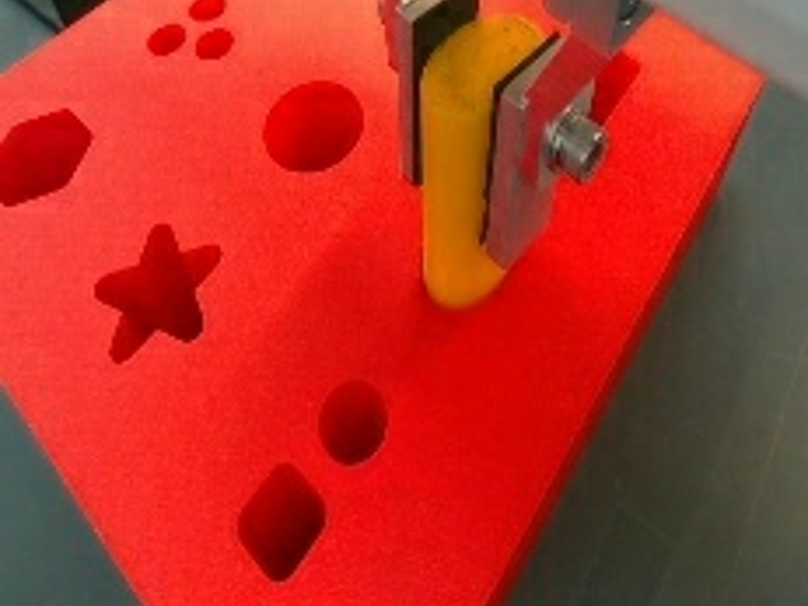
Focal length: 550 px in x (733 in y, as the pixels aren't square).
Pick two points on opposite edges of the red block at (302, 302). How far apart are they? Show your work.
True size ~ 17.4 cm
Edge pixels: (68, 182), (578, 445)
Size in pixels = sqrt((578 - 68)**2 + (445 - 182)**2) = 574 px
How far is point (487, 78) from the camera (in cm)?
12.3
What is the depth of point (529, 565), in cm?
17.4
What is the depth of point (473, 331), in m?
0.15
